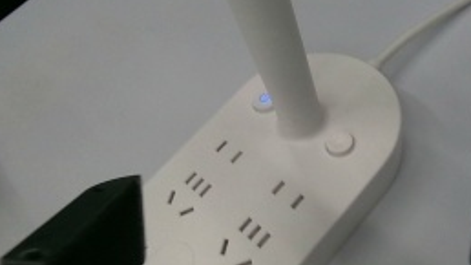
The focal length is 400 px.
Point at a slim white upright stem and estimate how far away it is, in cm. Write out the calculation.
Position in the image: (269, 28)
Edge pixels: (247, 44), (296, 24)
Size in pixels = √((296 − 247)² + (44 − 24)²) = 53 px
Real size ≈ 2.0 cm
Depth = focal length × real size / size in pixels = 400 × 2.0 / 53 = 15.1 cm
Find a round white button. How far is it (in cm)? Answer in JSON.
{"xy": [338, 143], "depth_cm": 19.5}
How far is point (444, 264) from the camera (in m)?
0.184
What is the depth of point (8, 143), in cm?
32.6
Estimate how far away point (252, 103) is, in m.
0.224
